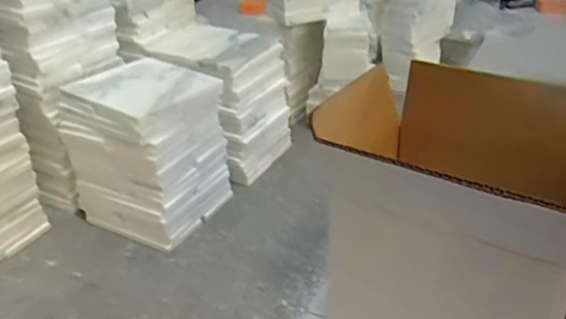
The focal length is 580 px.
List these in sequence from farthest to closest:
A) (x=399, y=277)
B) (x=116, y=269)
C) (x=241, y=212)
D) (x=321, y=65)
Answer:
(x=321, y=65), (x=241, y=212), (x=116, y=269), (x=399, y=277)

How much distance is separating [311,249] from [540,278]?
0.351 metres

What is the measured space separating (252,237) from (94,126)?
0.862ft

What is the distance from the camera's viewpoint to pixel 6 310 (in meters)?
0.703

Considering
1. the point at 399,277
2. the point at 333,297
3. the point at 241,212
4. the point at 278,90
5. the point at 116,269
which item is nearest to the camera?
the point at 399,277

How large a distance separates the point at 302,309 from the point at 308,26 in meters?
0.593

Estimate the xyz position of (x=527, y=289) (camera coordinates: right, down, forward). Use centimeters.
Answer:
(20.7, 11.0, 48.4)

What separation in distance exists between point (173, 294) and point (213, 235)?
5.03 inches

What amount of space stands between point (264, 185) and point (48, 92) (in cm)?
35.6

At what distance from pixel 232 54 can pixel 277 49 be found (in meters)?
0.092

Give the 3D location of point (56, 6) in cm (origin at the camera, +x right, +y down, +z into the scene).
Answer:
(-31.1, -21.0, 80.2)

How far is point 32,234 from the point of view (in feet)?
2.712

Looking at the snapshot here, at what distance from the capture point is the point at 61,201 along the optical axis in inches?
34.85

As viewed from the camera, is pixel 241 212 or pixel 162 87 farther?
pixel 241 212

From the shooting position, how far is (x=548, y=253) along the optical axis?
0.493 m

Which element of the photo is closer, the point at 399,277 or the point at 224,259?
the point at 399,277

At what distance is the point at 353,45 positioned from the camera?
3.490ft

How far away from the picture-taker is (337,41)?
1078 mm

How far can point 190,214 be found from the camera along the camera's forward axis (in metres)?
0.830

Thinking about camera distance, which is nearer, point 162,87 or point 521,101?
point 521,101

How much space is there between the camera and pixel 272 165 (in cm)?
101.4

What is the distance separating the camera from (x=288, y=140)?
1.060m

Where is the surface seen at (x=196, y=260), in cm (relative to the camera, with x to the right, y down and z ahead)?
(-11.6, 13.6, 78.4)
